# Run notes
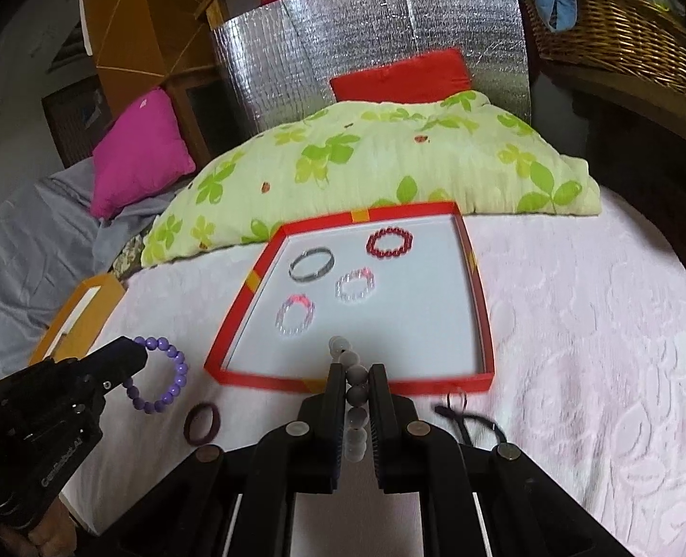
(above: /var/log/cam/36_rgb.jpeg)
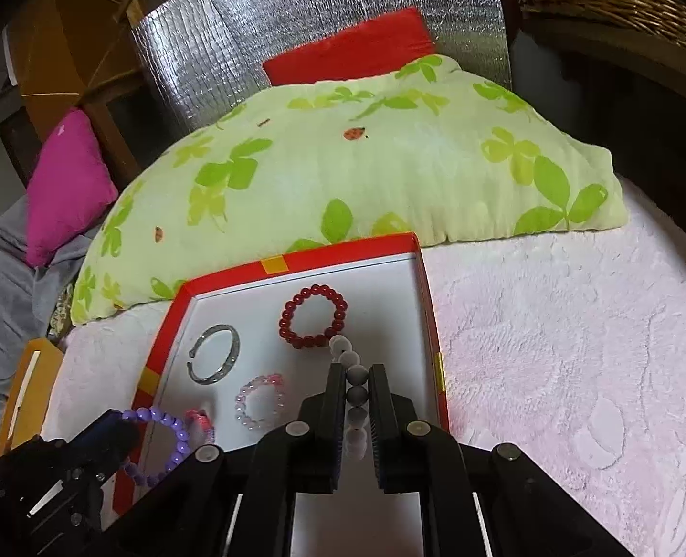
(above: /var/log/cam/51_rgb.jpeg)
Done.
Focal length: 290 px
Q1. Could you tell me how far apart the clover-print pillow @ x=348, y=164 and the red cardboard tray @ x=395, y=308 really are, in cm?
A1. 13.0

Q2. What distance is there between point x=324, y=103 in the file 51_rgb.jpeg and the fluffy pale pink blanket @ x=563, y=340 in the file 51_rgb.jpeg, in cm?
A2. 41.0

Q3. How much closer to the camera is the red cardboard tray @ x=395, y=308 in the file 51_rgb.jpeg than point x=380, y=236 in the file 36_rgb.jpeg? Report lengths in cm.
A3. 16.2

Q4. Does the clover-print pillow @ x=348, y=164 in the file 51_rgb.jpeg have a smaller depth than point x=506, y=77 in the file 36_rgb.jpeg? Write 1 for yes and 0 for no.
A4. 1

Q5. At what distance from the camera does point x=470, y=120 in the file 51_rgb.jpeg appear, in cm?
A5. 24.4

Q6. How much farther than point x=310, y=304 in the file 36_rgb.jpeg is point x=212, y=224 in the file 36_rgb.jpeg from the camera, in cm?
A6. 15.8

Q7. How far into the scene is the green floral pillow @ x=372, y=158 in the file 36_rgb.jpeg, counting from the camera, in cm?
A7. 40.6

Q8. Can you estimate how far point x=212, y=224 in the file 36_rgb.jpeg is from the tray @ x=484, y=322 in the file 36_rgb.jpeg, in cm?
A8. 46.1

